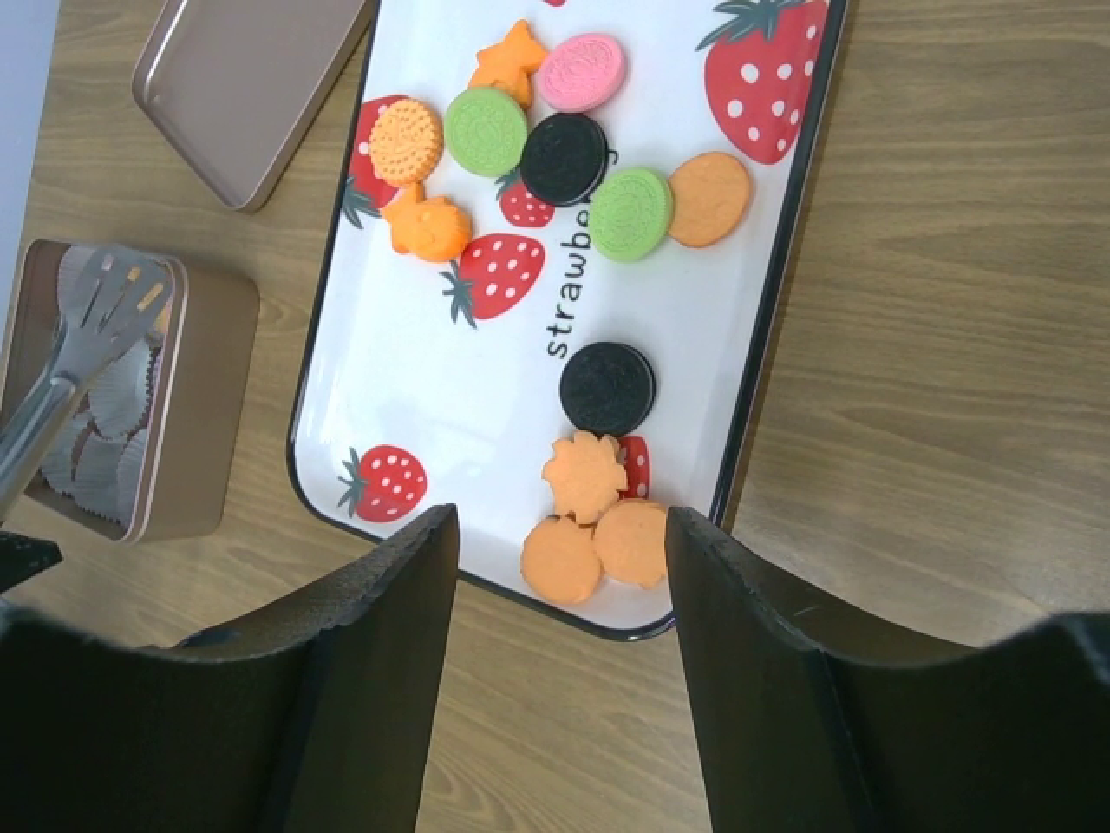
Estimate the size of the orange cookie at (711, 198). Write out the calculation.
True span ≈ 4.1 cm
Endpoints: (711, 153), (711, 243)
Span in pixels = 243 - 153 = 90 px
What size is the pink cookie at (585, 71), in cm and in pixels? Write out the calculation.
True span ≈ 4.4 cm
Endpoints: (541, 94), (623, 53)
Span in pixels = √((623 - 541)² + (94 - 53)²) = 92 px
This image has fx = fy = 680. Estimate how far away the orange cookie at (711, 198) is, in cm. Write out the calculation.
Depth = focal length × true span / span in pixels = 680 × 4.1 / 90 = 31.0 cm
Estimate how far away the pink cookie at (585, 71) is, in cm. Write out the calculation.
Depth = focal length × true span / span in pixels = 680 × 4.4 / 92 = 32.5 cm
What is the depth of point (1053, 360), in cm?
25.1
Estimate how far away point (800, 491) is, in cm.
29.0
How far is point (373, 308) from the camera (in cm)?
39.6
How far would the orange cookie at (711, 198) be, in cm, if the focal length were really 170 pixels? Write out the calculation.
Depth = focal length × true span / span in pixels = 170 × 4.1 / 90 = 7.7 cm
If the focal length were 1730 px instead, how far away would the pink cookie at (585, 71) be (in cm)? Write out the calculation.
Depth = focal length × true span / span in pixels = 1730 × 4.4 / 92 = 82.7 cm
